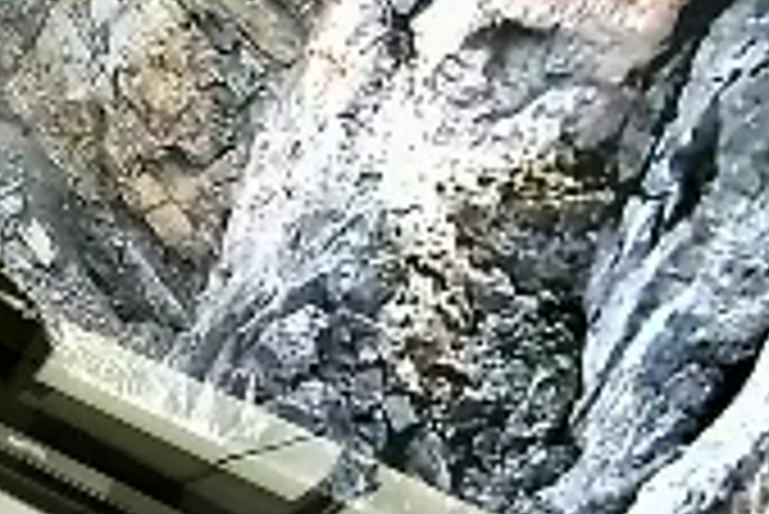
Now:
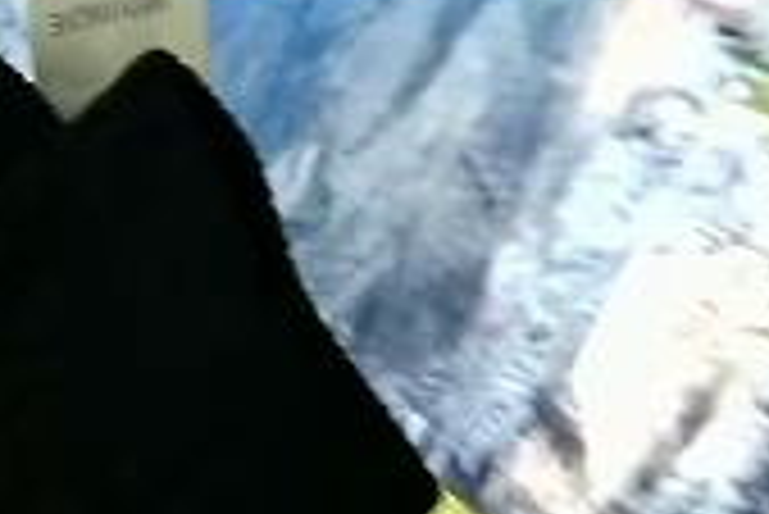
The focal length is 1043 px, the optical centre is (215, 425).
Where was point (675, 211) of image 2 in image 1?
out of view
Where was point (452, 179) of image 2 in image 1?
out of view
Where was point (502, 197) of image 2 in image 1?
out of view
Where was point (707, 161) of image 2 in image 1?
out of view
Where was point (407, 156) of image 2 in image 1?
out of view
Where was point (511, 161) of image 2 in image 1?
out of view
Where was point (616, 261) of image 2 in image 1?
out of view
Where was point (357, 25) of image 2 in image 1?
out of view
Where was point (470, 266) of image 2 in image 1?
out of view
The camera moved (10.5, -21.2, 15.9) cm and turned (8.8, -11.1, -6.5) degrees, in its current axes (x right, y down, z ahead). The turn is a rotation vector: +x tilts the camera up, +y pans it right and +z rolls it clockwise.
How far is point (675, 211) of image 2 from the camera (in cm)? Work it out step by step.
In image 1: out of view, so can't triangulate
Depth ≈ 20.2 cm
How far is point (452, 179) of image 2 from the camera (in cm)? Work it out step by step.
In image 1: out of view, so can't triangulate
Depth ≈ 23.3 cm
